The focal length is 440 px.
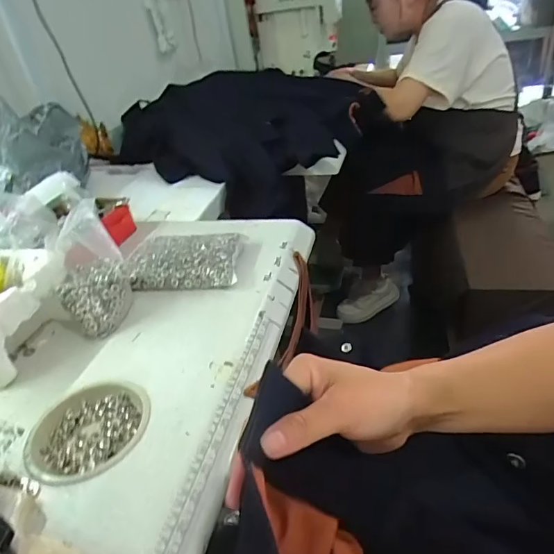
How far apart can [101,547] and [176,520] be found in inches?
2.34

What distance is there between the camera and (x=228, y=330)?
21.11 inches

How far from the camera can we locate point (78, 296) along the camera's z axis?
1.793 ft

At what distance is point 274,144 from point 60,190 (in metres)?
0.45

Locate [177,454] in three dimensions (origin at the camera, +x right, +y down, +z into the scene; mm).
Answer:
(-92, 164, 402)

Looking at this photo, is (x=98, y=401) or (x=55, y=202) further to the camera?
(x=55, y=202)

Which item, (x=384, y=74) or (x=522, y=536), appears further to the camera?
(x=384, y=74)

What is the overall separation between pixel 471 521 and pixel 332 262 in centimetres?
153.9

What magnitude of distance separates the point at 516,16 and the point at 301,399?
8.265 feet

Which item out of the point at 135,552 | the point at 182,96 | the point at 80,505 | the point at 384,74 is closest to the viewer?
the point at 135,552

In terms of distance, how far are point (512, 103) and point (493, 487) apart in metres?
1.15

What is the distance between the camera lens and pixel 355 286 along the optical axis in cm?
155.8

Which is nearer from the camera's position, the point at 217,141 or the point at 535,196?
the point at 217,141

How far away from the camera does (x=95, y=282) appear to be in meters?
0.55

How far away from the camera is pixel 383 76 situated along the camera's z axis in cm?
153.1

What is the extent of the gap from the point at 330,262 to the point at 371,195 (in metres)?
0.64

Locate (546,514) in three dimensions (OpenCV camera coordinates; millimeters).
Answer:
(224, 197, 361)

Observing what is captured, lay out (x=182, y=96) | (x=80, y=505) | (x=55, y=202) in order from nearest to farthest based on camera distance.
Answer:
(x=80, y=505) < (x=55, y=202) < (x=182, y=96)

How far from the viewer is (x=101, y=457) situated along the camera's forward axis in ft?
1.40

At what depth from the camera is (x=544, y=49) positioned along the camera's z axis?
222.4 cm

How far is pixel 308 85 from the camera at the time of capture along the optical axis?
109.7cm

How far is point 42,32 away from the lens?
114.5 centimetres

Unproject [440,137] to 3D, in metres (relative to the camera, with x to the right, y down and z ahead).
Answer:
(0.453, -0.388, 1.207)
